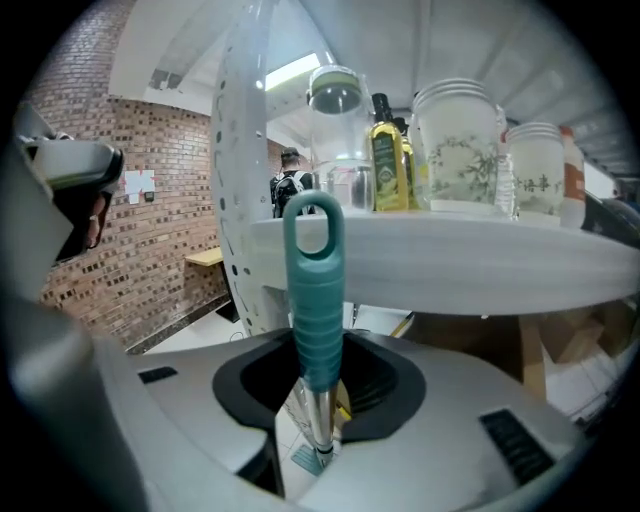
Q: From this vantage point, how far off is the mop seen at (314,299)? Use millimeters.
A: 69
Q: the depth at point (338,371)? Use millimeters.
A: 89
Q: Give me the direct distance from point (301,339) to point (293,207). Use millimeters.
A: 72
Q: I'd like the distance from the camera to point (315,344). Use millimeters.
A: 80
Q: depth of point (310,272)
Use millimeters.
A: 67
